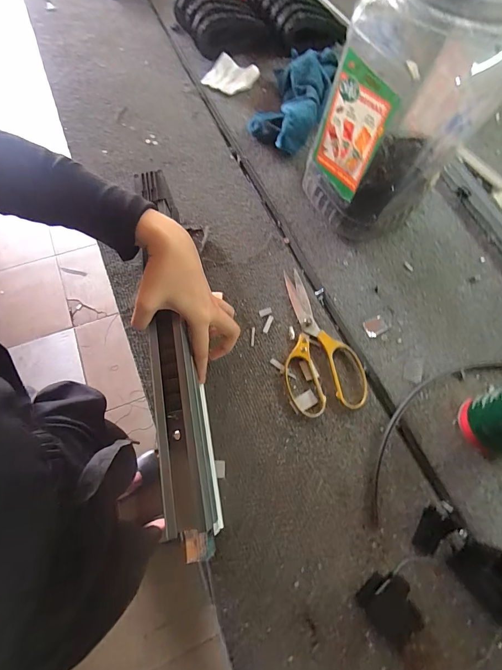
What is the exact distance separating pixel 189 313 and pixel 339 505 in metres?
0.256

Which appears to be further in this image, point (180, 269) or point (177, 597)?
point (177, 597)

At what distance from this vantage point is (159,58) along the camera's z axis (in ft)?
2.004

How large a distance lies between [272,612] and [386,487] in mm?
167

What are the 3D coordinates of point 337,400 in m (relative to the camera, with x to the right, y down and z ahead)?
(0.100, 0.074, 0.418)

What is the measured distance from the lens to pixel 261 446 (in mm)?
394

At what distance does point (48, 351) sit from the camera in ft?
4.501

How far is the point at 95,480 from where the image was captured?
387 millimetres

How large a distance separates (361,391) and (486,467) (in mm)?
153

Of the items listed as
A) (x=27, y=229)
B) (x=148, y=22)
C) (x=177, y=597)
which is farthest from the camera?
(x=27, y=229)

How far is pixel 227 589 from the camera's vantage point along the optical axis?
344mm

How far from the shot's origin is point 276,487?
381 millimetres

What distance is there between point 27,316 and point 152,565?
1.087 metres

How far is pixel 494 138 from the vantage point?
615mm

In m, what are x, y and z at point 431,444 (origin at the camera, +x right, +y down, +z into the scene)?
(0.201, 0.119, 0.409)

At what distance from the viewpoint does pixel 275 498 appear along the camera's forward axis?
37.7cm

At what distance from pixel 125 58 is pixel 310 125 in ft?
1.262

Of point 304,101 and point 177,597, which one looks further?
point 177,597

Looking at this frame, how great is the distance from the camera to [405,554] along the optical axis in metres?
0.370

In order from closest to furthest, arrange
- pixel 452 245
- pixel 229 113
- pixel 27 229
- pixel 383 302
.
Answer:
1. pixel 383 302
2. pixel 452 245
3. pixel 229 113
4. pixel 27 229

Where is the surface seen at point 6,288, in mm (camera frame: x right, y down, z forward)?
(-1071, -212, 1415)

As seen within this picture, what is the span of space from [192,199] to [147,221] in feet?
0.753

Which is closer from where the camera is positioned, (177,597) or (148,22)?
(148,22)
